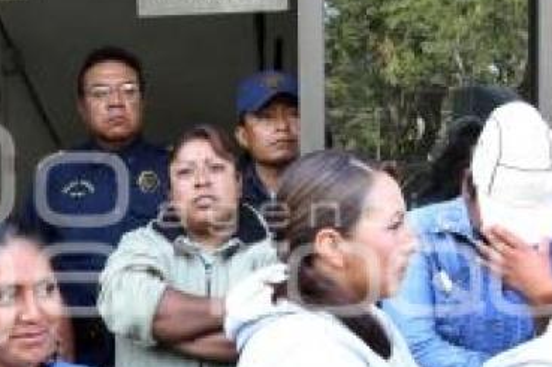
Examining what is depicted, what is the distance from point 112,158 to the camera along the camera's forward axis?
3.49 m

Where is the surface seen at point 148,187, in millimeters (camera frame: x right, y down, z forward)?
(-390, 14, 3445)

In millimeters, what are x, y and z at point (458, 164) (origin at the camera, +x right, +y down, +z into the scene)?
(583, -61, 3679)

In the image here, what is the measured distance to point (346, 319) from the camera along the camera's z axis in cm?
203

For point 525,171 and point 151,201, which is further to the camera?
point 151,201

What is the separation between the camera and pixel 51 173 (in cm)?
346

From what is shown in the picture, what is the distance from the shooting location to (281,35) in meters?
6.61

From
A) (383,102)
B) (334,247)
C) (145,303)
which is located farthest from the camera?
(383,102)

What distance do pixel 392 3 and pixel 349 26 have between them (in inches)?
13.0

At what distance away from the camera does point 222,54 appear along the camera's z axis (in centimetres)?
826

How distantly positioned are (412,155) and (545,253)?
1.30m

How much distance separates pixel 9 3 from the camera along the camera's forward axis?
7.89m

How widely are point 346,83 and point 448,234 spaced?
1.11 m

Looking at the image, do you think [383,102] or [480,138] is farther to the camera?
[383,102]

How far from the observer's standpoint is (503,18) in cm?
388

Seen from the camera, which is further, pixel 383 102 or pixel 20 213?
pixel 383 102

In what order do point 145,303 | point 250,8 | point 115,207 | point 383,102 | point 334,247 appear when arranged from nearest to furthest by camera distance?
1. point 334,247
2. point 145,303
3. point 115,207
4. point 383,102
5. point 250,8

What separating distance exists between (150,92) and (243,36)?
2.96 ft

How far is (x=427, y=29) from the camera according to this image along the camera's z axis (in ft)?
13.8

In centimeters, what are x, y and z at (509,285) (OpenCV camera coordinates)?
(55, 24, 270)

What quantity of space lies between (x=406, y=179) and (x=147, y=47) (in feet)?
16.5

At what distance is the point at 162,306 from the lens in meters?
2.69

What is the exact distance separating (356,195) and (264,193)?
127 centimetres
